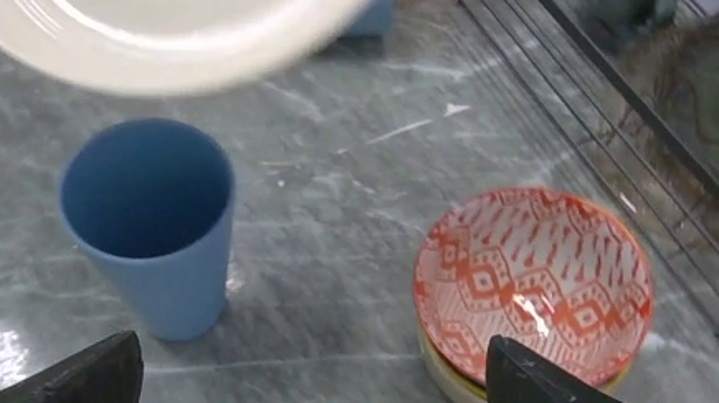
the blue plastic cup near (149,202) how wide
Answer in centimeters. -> 8.2
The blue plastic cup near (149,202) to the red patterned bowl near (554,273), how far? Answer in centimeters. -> 23.7
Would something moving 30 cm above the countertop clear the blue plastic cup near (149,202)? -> yes
